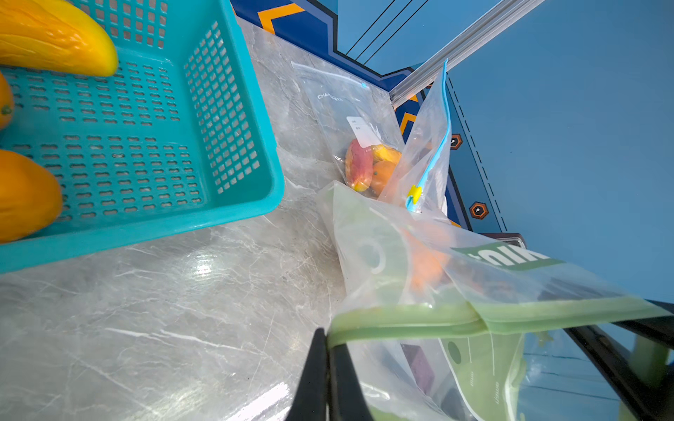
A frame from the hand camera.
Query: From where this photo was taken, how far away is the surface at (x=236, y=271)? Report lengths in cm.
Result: roughly 28.7 cm
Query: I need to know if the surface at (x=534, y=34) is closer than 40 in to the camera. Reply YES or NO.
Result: YES
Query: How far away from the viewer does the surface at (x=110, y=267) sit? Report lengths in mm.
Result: roughly 216 mm
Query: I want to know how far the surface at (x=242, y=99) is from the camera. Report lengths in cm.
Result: roughly 24.9 cm
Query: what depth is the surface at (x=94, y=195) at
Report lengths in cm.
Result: roughly 22.0 cm
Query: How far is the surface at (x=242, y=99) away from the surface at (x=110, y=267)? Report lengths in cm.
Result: roughly 19.5 cm
